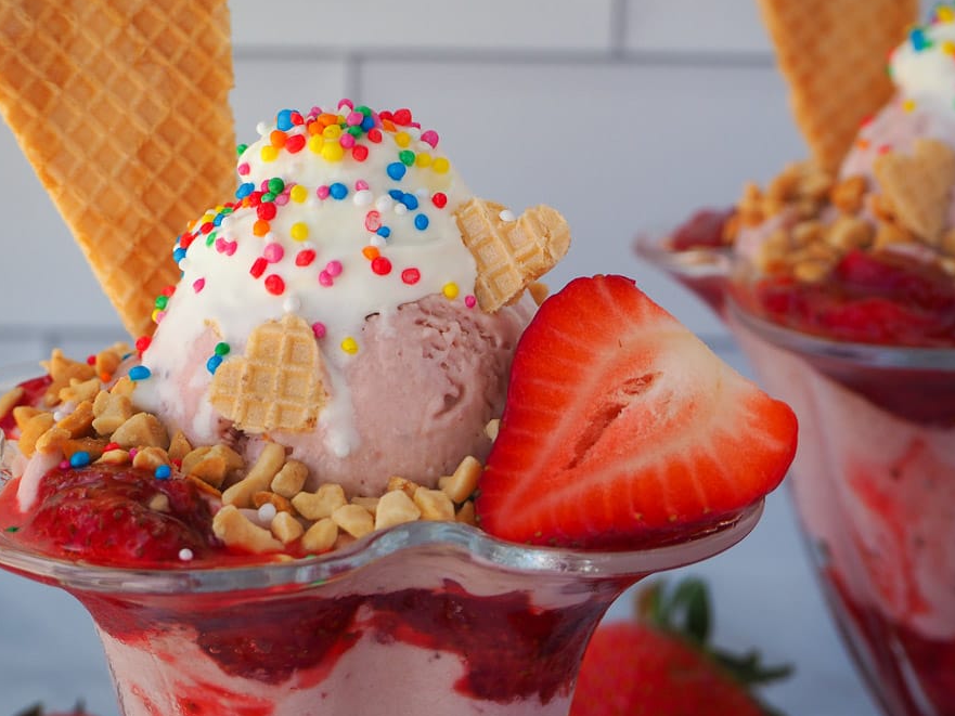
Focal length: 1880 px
**If you stretched a string from the waffle cone shard at pixel 84,17 straight to the ice cream scoop at pixel 351,296, how long would it be?**
0.066 meters

**What is the depth value of the glass rim at pixel 270,577?**
0.219 meters

**From where this photo was taken, how far away is the waffle cone shard at pixel 84,17?**
0.280 meters

**If I'm looking through this camera, how far away is the triangular wafer piece at pixel 272,379?**
0.242 meters

**What distance is the ice cream scoop at pixel 351,296 from the camera at?**
0.249 meters

**How far into the scene is the spot at 239,381, counting from the camera?**
0.242 meters

**which one closer to camera, the spot at 352,473 or the spot at 919,326?**
The spot at 352,473

**Range to the spot at 291,301?**
0.247 meters

